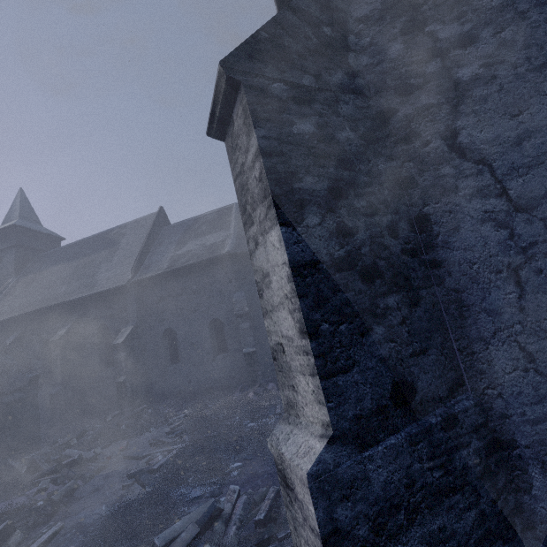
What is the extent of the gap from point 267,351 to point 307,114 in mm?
13764

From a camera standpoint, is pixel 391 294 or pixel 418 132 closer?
pixel 391 294

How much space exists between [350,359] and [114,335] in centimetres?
1755

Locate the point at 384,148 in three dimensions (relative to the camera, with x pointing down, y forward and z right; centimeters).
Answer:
(-103, 233, 91)

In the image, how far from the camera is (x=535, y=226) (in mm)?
2038

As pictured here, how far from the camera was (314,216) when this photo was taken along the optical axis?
188 centimetres

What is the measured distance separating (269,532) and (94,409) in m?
15.9

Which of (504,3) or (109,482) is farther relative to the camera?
(109,482)

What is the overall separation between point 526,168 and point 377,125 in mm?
1119

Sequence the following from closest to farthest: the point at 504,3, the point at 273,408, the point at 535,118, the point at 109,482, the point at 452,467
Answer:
the point at 452,467 < the point at 535,118 < the point at 504,3 < the point at 109,482 < the point at 273,408

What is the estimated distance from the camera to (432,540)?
5.19 ft

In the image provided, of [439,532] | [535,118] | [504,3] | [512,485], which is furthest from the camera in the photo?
[504,3]

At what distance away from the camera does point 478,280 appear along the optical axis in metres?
2.08

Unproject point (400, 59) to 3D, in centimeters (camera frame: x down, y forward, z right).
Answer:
(-182, 243, 108)

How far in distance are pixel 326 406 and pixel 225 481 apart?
573 cm

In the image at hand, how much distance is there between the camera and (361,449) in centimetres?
158

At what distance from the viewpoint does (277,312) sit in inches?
76.7

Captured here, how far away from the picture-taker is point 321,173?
200 cm

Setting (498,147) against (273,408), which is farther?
(273,408)

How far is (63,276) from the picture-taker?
1957 cm

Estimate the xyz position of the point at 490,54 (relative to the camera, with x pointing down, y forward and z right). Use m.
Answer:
(-1.73, 2.26, 1.71)

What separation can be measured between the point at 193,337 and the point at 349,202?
14605 millimetres

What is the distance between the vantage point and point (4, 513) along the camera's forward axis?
6.01 metres
